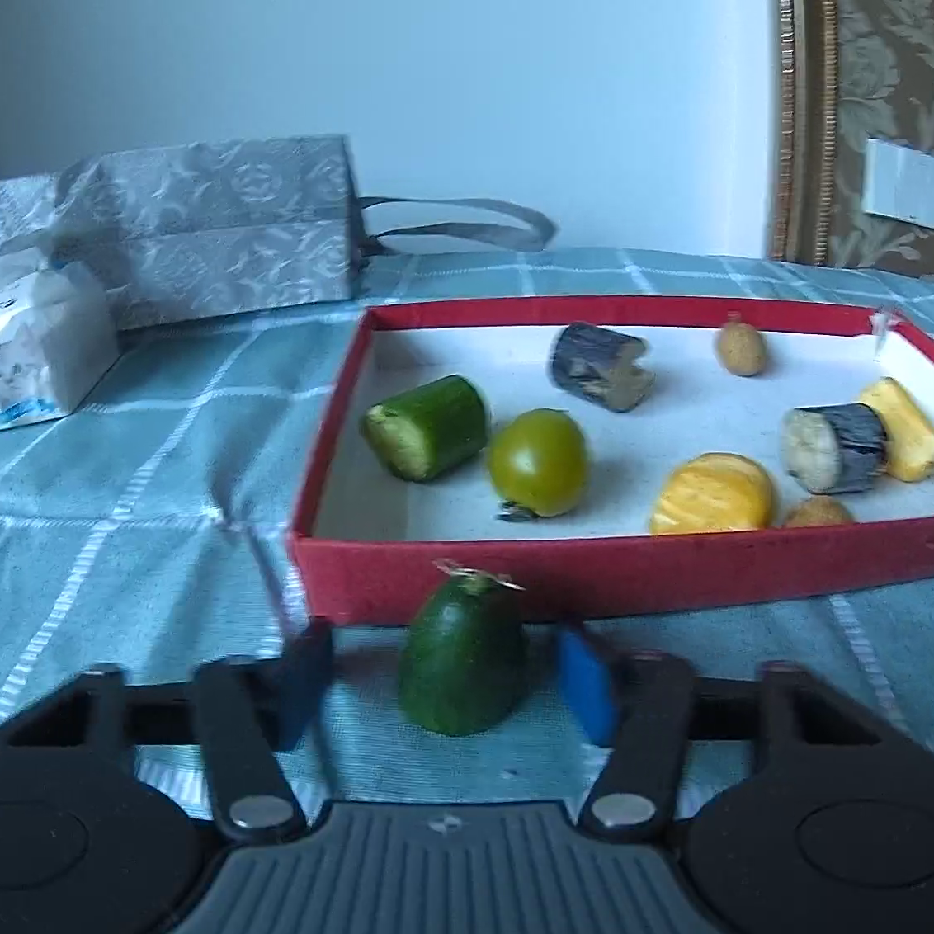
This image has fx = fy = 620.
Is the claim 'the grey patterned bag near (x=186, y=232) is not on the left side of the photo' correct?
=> No
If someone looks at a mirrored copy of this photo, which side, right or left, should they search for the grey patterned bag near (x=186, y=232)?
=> Right
